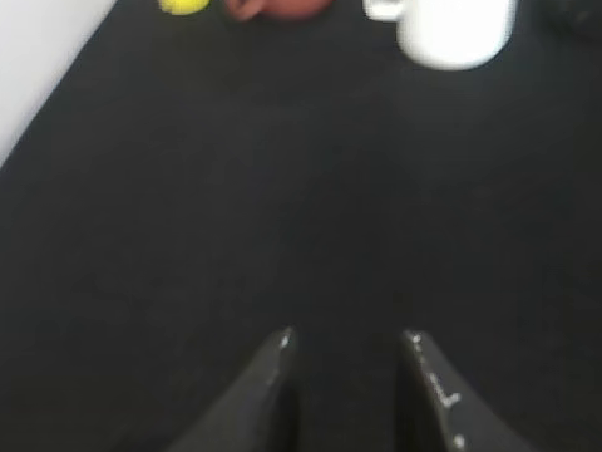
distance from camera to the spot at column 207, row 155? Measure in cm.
39.2
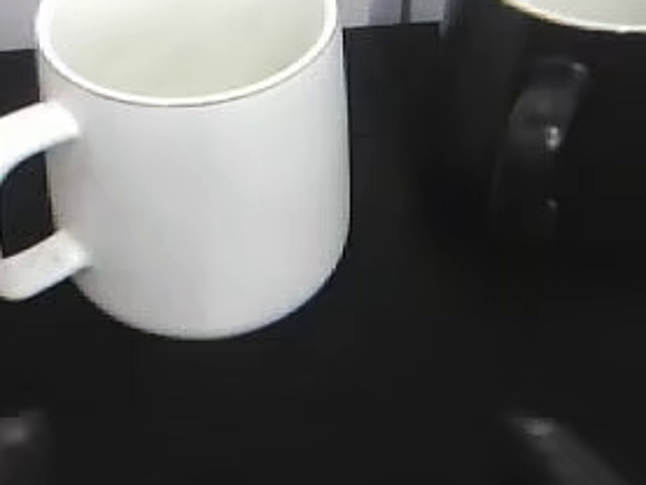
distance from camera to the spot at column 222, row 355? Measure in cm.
36.8
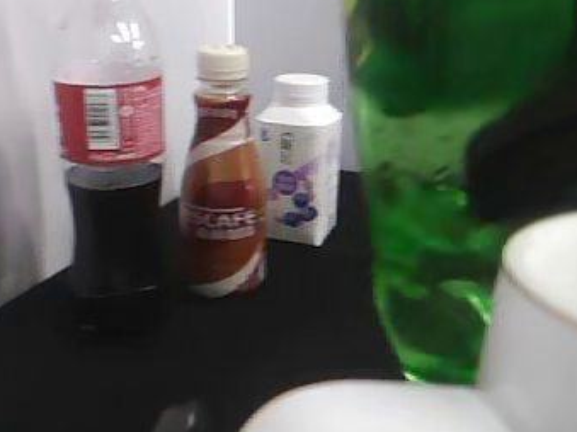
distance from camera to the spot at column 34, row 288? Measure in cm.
55.8
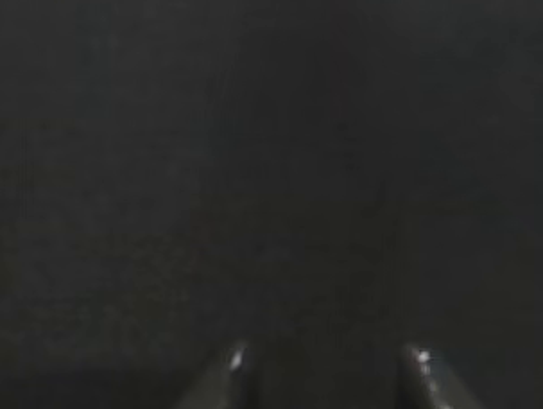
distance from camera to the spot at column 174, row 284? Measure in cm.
32.5
